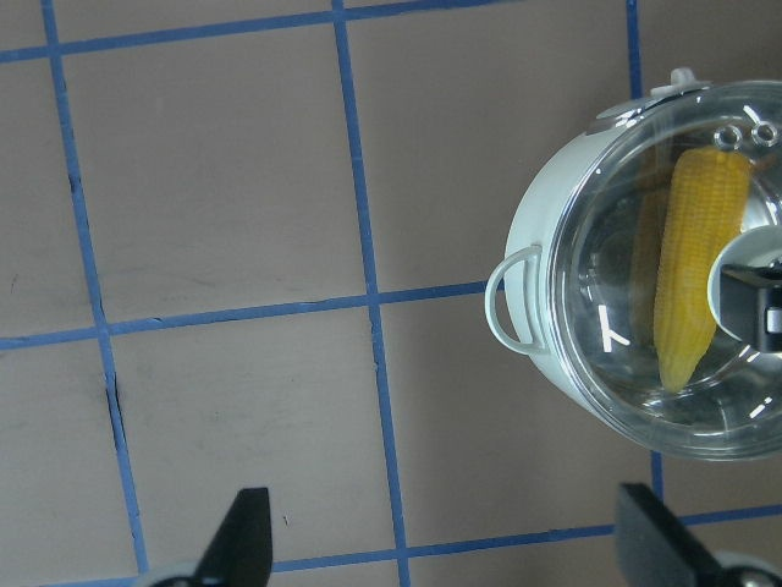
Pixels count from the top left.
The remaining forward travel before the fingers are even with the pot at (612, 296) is 0.294 m.
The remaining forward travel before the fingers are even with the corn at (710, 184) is 0.243 m.
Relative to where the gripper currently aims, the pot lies 0.162 m right and 0.026 m up.
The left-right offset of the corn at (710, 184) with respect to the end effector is 0.207 m right.
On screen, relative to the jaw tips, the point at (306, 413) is higher.
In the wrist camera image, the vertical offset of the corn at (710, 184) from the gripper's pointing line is 0.110 m up.
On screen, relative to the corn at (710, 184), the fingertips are lower.
